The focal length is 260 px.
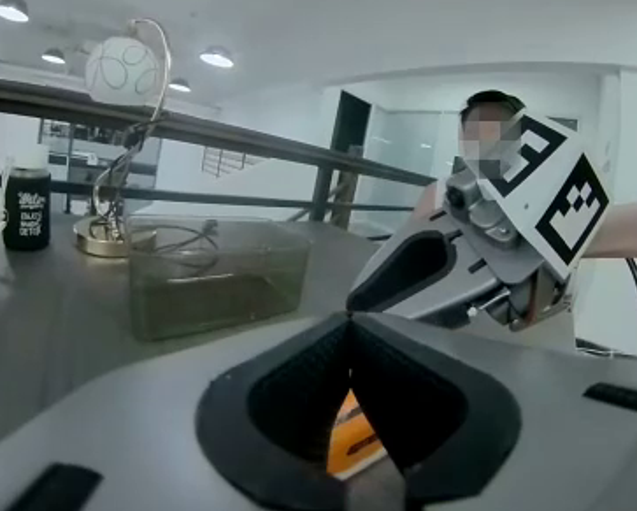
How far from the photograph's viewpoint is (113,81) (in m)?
0.31

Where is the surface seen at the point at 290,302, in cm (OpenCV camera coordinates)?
(-3.9, 6.6, 37.9)

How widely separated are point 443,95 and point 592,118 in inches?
90.75

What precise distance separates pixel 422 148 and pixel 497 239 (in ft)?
15.53

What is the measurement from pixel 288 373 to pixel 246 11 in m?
4.98

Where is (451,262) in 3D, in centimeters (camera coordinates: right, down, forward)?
(8.9, 0.8, 16.7)

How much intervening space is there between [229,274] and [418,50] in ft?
9.51

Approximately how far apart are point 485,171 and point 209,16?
5235 millimetres

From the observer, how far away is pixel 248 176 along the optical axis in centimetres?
259.9

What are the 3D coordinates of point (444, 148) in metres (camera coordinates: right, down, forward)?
(2.130, -1.737, 3.865)

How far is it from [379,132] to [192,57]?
4284mm

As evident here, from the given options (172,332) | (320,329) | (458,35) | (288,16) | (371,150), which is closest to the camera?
(320,329)

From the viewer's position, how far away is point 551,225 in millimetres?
113

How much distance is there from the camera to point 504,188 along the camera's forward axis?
0.428ft

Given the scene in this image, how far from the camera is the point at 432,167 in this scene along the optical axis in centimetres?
409.8

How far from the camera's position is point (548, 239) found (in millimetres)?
116

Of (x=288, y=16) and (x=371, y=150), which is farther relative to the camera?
(x=371, y=150)

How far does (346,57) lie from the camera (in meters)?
2.69

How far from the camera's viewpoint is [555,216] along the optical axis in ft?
0.36

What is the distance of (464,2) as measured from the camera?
5.025 ft

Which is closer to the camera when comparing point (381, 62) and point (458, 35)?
point (458, 35)

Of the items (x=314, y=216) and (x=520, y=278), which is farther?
(x=314, y=216)

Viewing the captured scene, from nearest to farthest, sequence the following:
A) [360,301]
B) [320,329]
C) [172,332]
1. [320,329]
2. [360,301]
3. [172,332]
